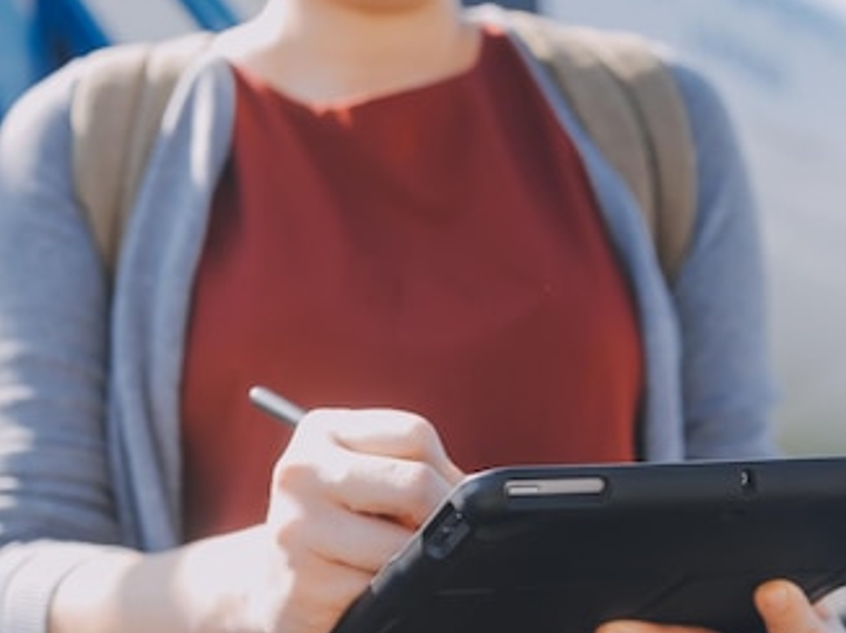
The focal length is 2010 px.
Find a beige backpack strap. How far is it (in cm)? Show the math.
Location: (626, 120)
Endpoints: (530, 14), (688, 245)
Size in pixels = sqrt((688 - 530)^2 + (245 - 14)^2) = 280 px
True size ≈ 15.3 cm
Distance from the camera = focal length * true size / size in pixels = 2010 * 15.3 / 280 = 109.8 cm
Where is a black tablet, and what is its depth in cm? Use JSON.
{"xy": [624, 561], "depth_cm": 85.0}
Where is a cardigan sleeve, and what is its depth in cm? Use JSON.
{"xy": [29, 406], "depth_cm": 100.9}
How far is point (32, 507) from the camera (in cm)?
99.7
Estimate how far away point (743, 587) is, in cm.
89.8
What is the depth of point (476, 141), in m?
1.08
